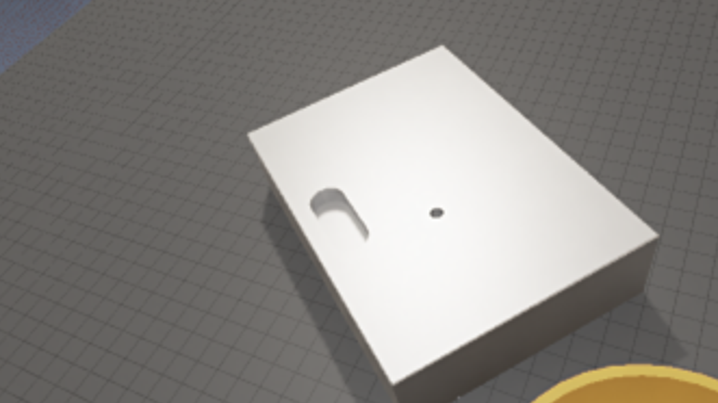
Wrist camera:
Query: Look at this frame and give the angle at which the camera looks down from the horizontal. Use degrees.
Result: 46
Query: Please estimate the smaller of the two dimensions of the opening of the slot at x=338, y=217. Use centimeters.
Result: 1.3
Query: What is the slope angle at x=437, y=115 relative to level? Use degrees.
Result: 0
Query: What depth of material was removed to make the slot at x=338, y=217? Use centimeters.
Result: 0.7
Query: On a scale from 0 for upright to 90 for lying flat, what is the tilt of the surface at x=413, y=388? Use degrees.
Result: 0
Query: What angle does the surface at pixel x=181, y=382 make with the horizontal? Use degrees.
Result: 0
